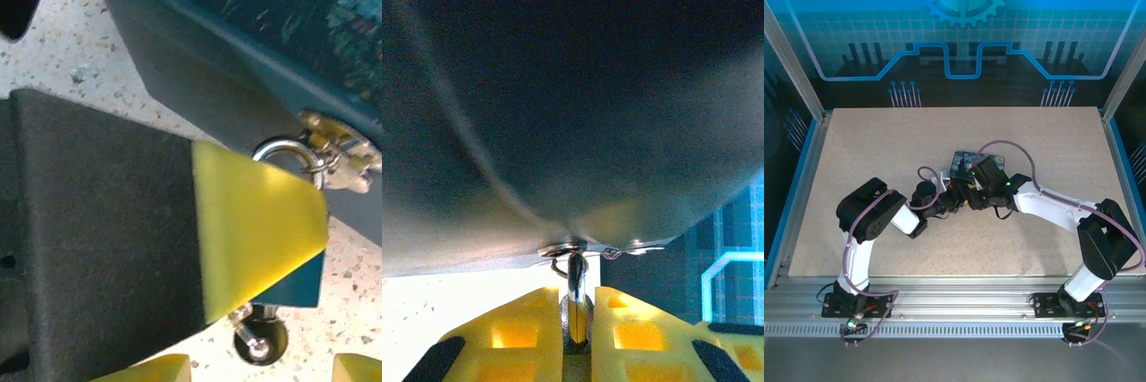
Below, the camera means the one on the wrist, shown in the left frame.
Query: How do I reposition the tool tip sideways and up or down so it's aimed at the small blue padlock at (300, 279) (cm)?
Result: 1 centimetre to the right and 1 centimetre up in the tool frame.
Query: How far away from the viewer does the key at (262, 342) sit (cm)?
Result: It's roughly 11 centimetres from the lens.
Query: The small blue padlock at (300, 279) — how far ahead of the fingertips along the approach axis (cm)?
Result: About 2 centimetres along the axis.
